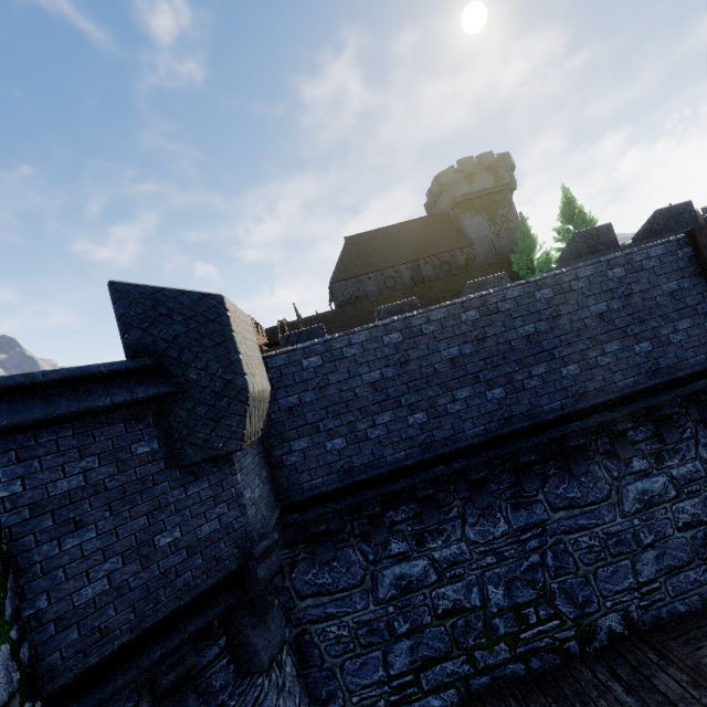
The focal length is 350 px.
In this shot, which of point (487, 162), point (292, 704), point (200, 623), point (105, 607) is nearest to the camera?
point (105, 607)

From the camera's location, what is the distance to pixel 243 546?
421cm

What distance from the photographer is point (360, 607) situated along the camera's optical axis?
6410 millimetres

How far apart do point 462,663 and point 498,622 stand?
0.97m

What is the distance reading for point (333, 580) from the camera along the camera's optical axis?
6.43m

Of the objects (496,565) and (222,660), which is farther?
(496,565)

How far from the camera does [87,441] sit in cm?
341

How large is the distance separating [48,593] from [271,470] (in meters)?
3.31

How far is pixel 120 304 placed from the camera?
4.02m

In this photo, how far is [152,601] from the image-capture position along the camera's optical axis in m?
3.45

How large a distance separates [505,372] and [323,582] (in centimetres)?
506

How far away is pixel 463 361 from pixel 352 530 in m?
3.72

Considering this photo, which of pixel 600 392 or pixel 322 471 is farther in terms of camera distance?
pixel 600 392

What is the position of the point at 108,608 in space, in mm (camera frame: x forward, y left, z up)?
(3203, 2217, -2307)

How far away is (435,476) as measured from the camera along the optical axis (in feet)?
20.6

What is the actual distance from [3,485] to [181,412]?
1480mm

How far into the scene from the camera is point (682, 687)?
5570 mm

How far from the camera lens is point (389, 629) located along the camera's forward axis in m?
6.41

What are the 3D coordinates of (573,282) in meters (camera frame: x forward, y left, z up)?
(6.72, -4.19, 1.35)

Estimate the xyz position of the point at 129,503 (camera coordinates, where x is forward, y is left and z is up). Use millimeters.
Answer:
(3523, 2230, -1492)

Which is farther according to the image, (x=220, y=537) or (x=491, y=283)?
(x=491, y=283)

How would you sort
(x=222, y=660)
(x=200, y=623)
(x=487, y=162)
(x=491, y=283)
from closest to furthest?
(x=200, y=623) < (x=222, y=660) < (x=491, y=283) < (x=487, y=162)

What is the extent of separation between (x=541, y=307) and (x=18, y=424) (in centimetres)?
747
